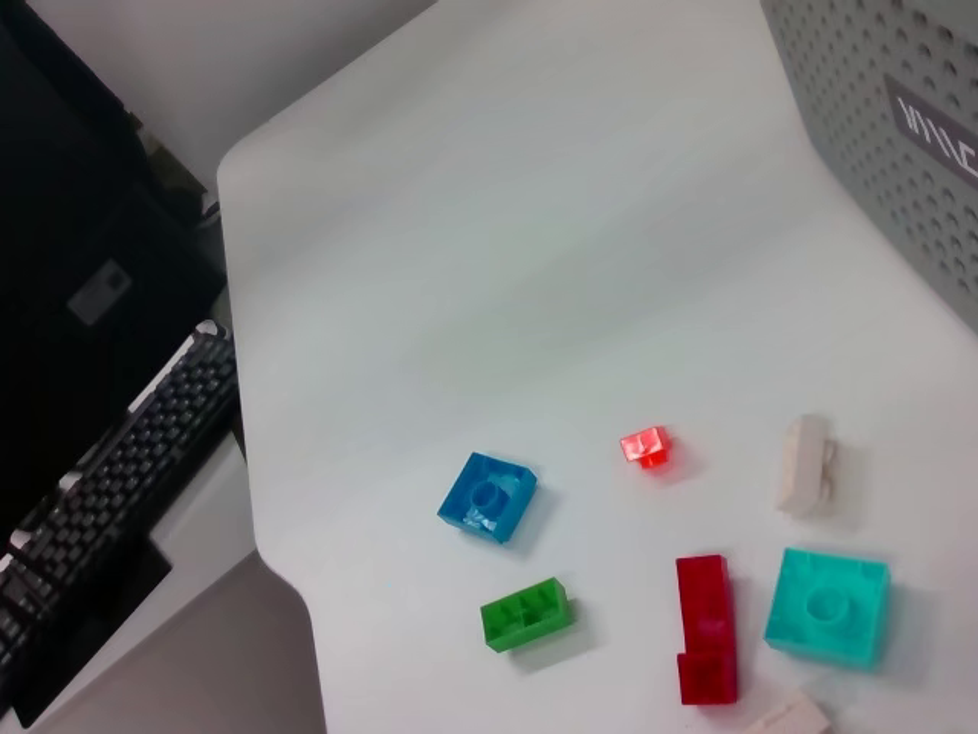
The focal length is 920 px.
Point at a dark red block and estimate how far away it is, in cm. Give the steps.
Pixel: (708, 664)
Opposite edges: (703, 557), (708, 704)
Apparent span = √((708 − 703)² + (704 − 557)²) = 147 px
True span ≈ 4.7 cm
Depth = focal length × true span / apparent span = 920 × 4.7 / 147 = 29.4 cm
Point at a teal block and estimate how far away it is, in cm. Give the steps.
Pixel: (827, 618)
Opposite edges: (819, 659), (838, 557)
Apparent span = √((838 − 819)² + (659 − 557)²) = 104 px
True span ≈ 3.2 cm
Depth = focal length × true span / apparent span = 920 × 3.2 / 104 = 28.3 cm
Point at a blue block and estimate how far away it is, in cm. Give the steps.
Pixel: (486, 500)
Opposite edges: (470, 531), (507, 462)
Apparent span = √((507 − 470)² + (531 − 462)²) = 78 px
True span ≈ 3.2 cm
Depth = focal length × true span / apparent span = 920 × 3.2 / 78 = 37.7 cm
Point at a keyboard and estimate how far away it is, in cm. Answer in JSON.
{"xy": [141, 467], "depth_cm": 82.9}
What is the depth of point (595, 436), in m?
0.381
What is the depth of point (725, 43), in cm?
48.9
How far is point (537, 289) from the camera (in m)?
0.451
